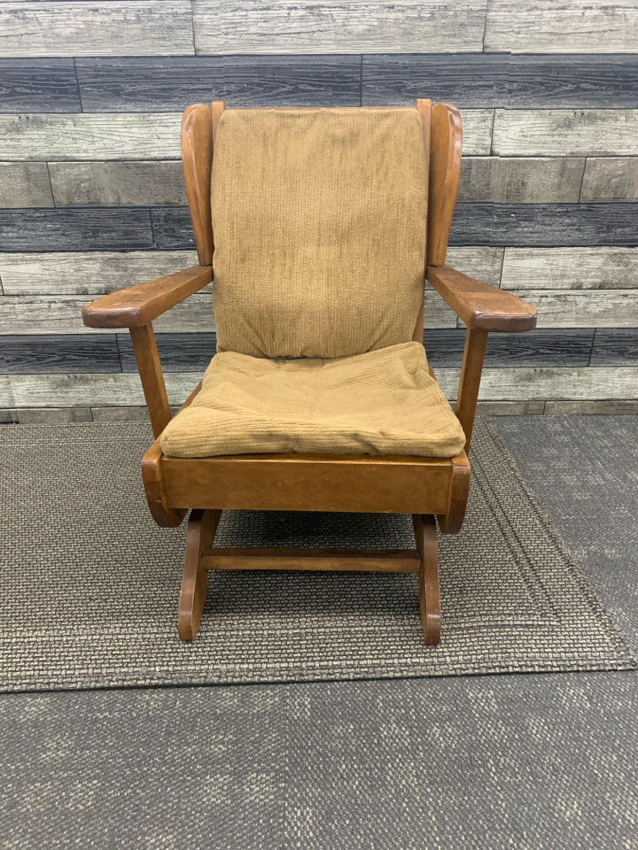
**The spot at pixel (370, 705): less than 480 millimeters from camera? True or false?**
False.

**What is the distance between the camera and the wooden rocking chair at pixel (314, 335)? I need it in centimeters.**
113.0 centimeters.

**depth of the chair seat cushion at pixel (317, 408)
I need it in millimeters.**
965 millimeters.

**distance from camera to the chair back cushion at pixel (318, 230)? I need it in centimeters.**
112.5 centimeters.

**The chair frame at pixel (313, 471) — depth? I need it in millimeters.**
887 millimeters.

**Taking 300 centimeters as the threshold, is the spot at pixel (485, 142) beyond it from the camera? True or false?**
False.

